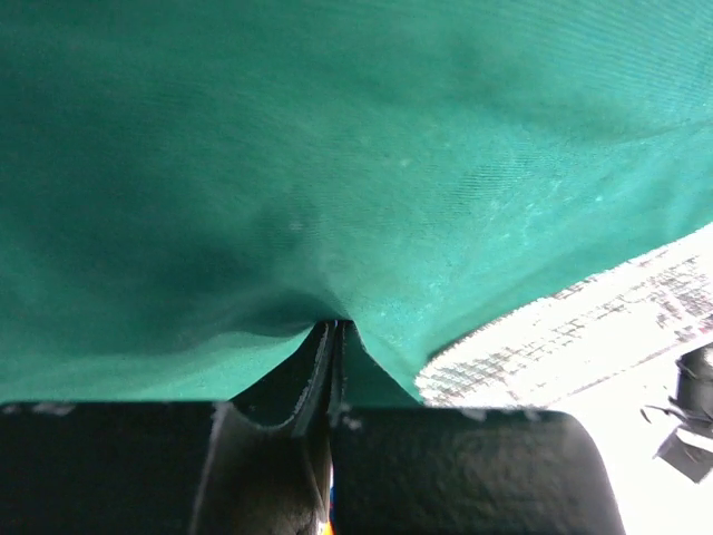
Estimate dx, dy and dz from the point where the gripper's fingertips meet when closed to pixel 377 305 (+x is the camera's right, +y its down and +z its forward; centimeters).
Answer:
(1.3, -0.5, 0.6)

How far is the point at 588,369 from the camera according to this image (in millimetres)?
264

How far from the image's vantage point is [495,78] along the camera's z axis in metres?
0.09

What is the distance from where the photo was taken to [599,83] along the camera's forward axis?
0.10 m

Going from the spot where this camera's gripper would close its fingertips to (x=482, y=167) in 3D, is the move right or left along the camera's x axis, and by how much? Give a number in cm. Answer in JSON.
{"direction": "right", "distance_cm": 3.9}

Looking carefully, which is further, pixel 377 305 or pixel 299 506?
pixel 377 305

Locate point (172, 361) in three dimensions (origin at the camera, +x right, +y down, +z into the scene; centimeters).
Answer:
(-5.6, 2.7, 13.4)

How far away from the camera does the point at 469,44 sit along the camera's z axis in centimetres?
8.0

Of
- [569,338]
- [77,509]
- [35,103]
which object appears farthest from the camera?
[569,338]

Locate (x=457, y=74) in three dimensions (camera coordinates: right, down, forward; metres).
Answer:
(0.020, -0.039, 0.086)

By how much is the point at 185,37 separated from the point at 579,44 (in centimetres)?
7.8

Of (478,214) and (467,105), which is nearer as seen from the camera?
(467,105)

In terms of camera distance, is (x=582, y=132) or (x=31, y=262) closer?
(x=31, y=262)

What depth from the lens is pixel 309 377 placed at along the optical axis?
0.09m

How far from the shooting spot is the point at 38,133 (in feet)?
0.22

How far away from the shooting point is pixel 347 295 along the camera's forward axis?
137 mm

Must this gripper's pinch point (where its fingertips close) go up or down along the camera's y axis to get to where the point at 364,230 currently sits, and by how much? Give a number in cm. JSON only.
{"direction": "up", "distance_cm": 2.8}

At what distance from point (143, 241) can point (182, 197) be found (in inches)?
0.57

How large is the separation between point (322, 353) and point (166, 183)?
0.05 metres

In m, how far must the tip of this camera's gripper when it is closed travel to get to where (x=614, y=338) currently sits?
0.19

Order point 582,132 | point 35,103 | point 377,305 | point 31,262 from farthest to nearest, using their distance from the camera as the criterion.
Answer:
point 377,305, point 582,132, point 31,262, point 35,103

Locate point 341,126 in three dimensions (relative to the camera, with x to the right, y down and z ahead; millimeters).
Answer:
(-3, -29, 87)

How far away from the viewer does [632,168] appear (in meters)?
0.15

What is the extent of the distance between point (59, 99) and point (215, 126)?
2.3cm

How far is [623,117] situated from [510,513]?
0.12 metres

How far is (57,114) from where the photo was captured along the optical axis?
6.6 cm

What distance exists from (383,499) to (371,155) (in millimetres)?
79
